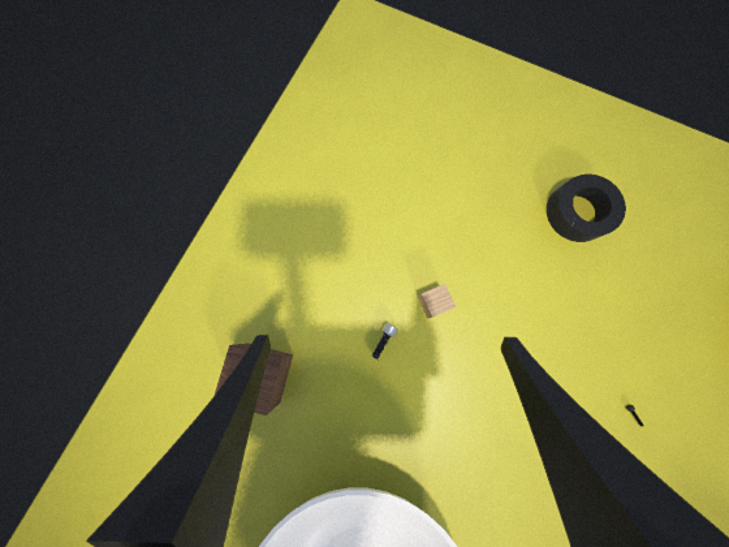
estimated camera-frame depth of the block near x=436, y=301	10.1 inches
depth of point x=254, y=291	10.9 inches
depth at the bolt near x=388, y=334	10.2 inches
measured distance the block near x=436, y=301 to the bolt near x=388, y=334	1.9 inches
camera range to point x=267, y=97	53.1 inches
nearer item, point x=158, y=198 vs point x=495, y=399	point x=495, y=399
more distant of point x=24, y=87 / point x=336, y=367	point x=24, y=87
